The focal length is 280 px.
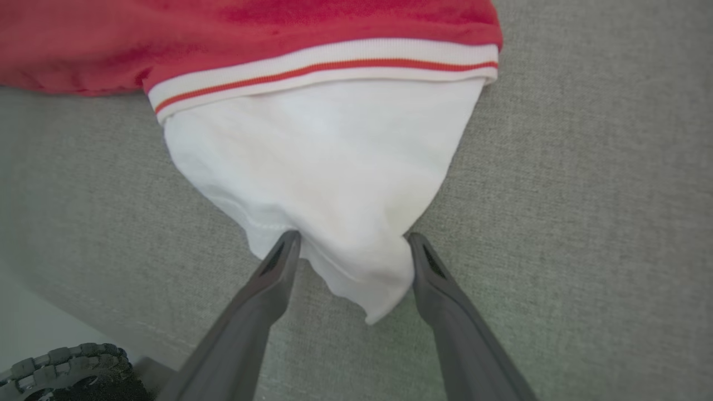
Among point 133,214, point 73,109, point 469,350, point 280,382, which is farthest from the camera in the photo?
point 73,109

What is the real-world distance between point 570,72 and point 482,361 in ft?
0.420

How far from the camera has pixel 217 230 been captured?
0.142m

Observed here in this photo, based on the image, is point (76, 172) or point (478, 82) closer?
point (478, 82)

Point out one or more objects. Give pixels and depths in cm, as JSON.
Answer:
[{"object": "white sleeve", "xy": [323, 162], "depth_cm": 11.3}]

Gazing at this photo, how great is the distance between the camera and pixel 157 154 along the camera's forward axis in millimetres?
155

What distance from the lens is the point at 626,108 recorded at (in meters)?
0.109

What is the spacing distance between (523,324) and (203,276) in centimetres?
14.9

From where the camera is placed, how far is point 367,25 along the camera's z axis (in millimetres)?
114

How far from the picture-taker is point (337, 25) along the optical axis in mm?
117

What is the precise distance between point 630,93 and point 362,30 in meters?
0.116

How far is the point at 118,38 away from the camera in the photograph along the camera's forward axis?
13.3 cm

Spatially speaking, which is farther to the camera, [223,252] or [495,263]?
[223,252]

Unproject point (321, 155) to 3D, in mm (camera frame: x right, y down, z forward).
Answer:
(-15, -28, 116)

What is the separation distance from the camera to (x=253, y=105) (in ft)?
0.411

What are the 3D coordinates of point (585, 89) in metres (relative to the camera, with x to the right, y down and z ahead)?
(0.098, -0.056, 0.113)

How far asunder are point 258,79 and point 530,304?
0.152m

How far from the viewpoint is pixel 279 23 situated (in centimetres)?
12.3
